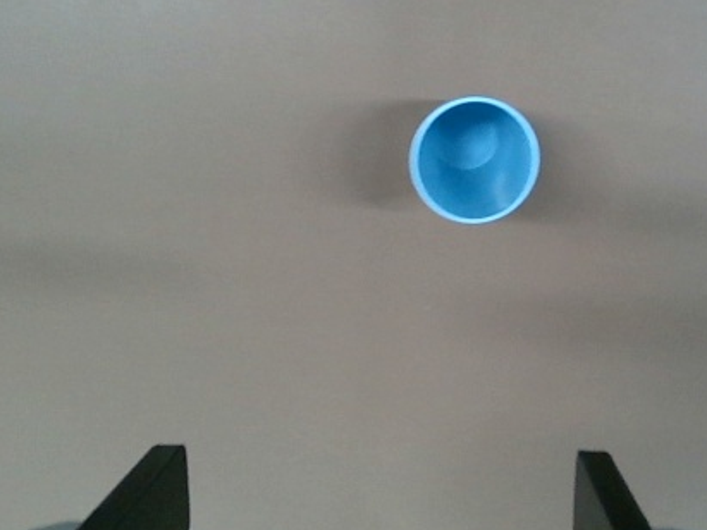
[request] Is the separation between pixel x=55, y=327 and the camera under 0.4 m? Answer yes or no.
[reply] No
[request] What depth would a depth sensor at the camera report for pixel x=257, y=477, in meters? Reply in plain English.
[reply] Its depth is about 0.612 m.
[request] Which one is closer up, pixel x=633, y=55 or pixel x=647, y=462? Reply in plain English.
[reply] Pixel x=633, y=55, by the look of it.
[request] How far away does pixel x=210, y=515 sit from the point where this was shot, in meters? Reply in plain English.
[reply] Around 0.630 m.
[request] How far off is pixel x=391, y=197 from whoever took this picture, in meters? Reply in plain English.
[reply] The camera is 0.519 m from pixel x=391, y=197.
[request] does pixel x=128, y=451 exceed 0.4 m in distance from the camera
Answer yes or no.
[reply] Yes
